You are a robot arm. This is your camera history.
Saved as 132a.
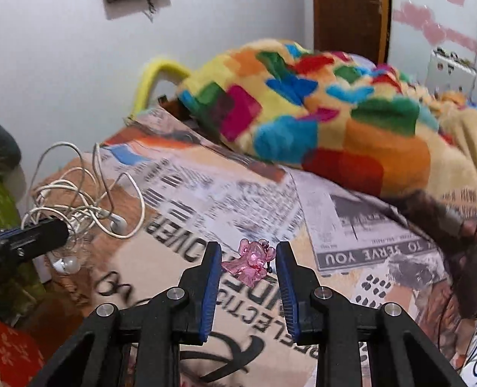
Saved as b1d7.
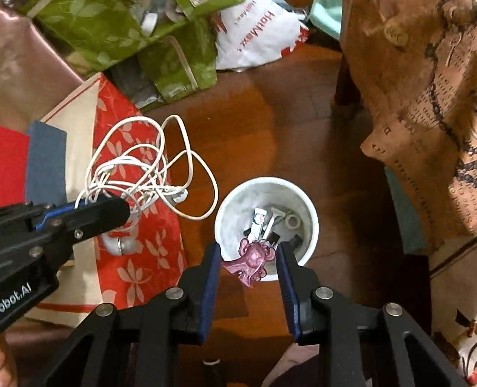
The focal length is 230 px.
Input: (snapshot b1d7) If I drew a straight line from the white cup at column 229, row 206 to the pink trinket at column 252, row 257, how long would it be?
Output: 322 mm
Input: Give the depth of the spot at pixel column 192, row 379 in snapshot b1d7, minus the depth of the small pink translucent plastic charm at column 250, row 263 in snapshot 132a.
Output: 400 mm
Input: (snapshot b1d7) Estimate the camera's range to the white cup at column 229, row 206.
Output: 439 mm
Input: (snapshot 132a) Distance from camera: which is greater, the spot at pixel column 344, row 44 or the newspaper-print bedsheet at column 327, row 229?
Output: The spot at pixel column 344, row 44
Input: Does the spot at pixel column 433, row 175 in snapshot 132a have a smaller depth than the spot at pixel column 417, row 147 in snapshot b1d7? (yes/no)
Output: No
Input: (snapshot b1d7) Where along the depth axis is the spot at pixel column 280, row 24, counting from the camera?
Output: 568 mm
